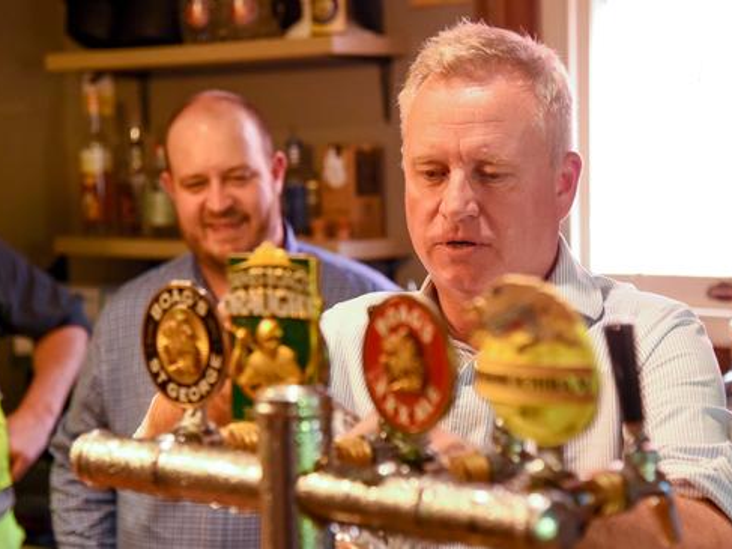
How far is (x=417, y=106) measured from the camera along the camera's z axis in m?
1.54

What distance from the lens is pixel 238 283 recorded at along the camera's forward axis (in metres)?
1.02

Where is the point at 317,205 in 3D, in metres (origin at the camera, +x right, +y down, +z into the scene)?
(-0.12, -0.18, 3.69)

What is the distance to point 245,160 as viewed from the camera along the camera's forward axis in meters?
2.82

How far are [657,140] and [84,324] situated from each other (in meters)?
1.41

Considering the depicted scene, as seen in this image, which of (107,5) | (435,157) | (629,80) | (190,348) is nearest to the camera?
(190,348)

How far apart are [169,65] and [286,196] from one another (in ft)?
1.78

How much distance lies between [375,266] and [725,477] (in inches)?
93.8

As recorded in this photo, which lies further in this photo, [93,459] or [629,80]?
[629,80]

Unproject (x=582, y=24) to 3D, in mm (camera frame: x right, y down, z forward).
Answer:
(463, -534, 3118)

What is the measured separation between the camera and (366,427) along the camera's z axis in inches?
41.4

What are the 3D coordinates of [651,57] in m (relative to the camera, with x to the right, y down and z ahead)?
(0.60, -0.46, 3.09)

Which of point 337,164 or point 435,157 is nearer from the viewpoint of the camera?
point 435,157

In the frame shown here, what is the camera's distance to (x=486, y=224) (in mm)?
1456

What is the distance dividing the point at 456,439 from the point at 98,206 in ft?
10.8

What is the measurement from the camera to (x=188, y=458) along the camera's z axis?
3.29 feet

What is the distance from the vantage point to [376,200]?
3637mm

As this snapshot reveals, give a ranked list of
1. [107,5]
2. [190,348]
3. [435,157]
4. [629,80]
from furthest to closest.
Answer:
[107,5], [629,80], [435,157], [190,348]

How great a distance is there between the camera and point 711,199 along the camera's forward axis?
306cm

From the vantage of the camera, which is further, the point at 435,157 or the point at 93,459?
the point at 435,157

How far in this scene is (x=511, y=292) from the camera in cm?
87

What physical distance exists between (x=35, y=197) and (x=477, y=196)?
10.7 feet

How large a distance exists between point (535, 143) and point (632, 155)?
1.62 metres
